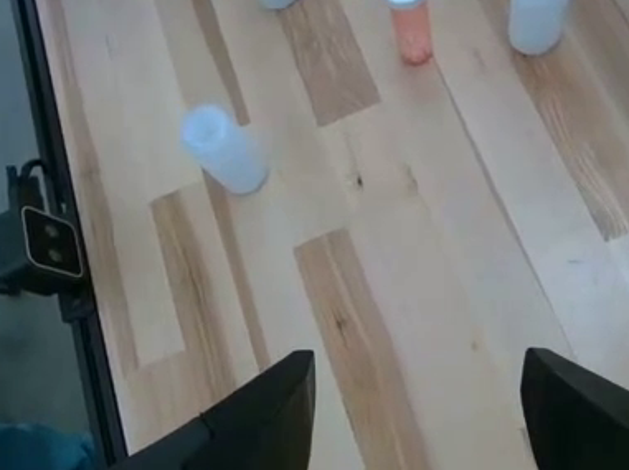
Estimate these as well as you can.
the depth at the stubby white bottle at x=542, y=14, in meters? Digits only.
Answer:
0.314
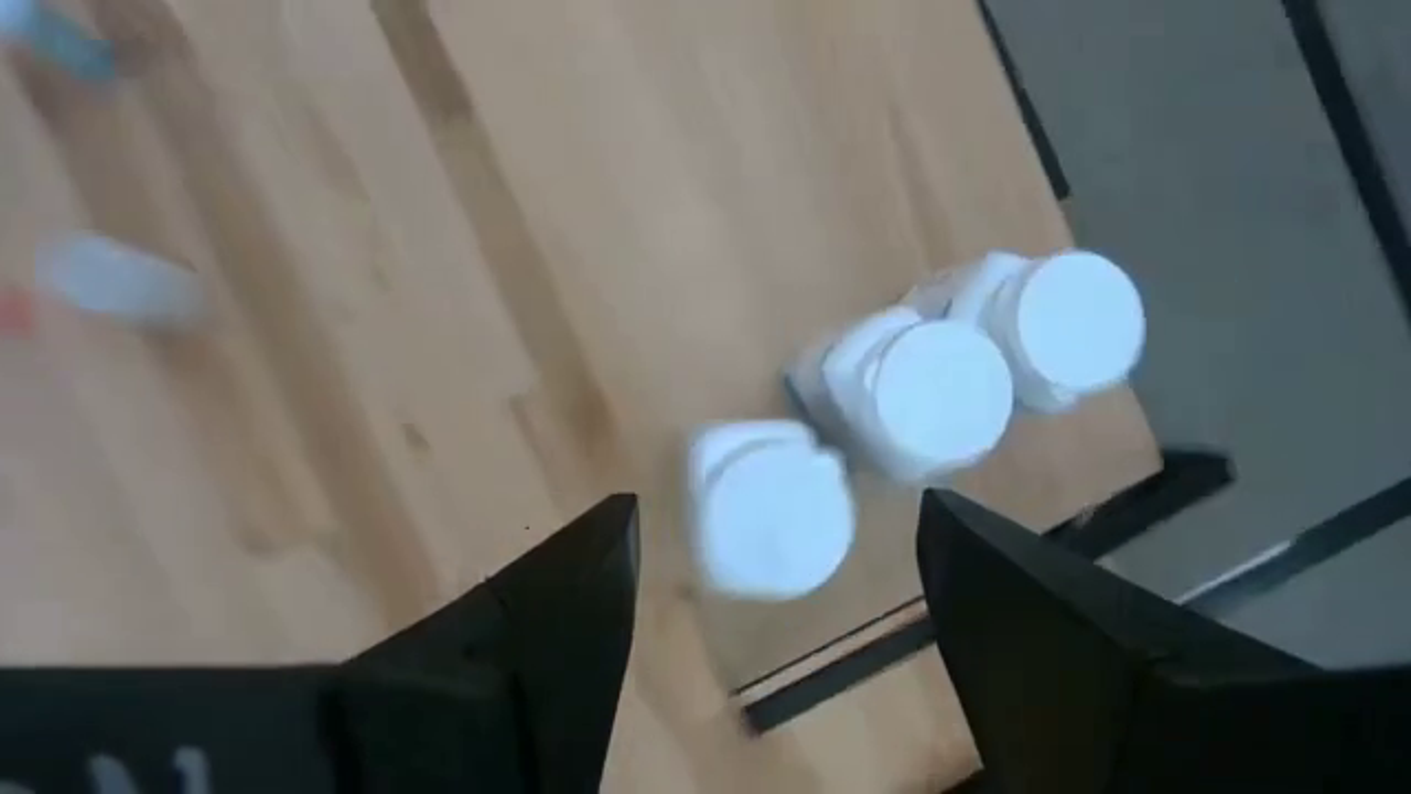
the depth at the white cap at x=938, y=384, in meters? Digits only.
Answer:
0.182
